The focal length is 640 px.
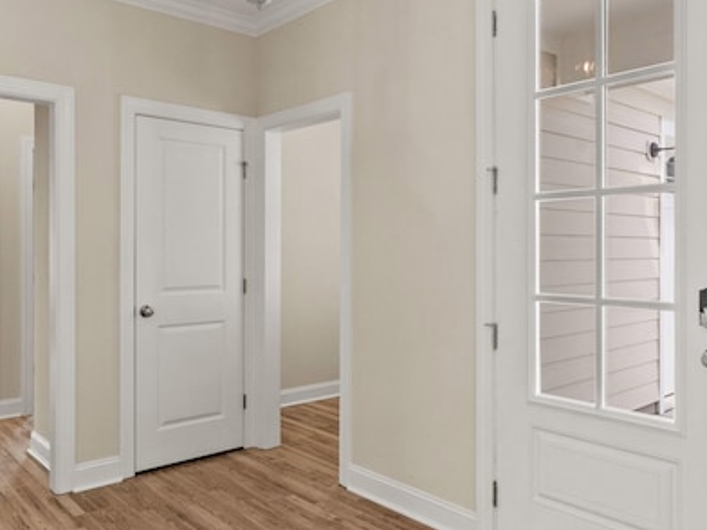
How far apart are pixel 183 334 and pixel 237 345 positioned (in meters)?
0.38

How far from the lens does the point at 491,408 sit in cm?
264

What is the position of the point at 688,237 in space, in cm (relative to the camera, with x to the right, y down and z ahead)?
(107, -9, 205)

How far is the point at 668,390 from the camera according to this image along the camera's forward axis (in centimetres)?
211

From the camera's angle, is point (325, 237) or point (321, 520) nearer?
point (321, 520)

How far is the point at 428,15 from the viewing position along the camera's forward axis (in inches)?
113

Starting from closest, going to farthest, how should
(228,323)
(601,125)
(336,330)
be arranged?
(601,125) < (228,323) < (336,330)

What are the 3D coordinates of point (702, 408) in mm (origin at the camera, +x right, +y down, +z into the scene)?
(1094, 449, 2015)

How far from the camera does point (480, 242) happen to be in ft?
8.68

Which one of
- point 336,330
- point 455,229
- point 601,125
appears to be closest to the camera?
point 601,125

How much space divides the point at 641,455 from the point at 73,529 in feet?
7.83

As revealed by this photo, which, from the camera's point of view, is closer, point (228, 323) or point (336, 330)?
point (228, 323)

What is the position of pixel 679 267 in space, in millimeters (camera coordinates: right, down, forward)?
(1056, 8, 2076)

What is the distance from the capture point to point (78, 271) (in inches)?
132

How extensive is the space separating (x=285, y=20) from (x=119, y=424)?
2472mm

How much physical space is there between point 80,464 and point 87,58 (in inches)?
83.5

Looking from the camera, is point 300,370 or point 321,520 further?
point 300,370

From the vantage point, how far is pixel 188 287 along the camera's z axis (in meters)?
3.76

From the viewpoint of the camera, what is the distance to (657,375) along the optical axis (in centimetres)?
214

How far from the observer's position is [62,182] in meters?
3.27

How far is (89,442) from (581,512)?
96.8 inches

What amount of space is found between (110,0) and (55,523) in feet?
8.68

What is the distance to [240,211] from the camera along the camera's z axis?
3.99 meters
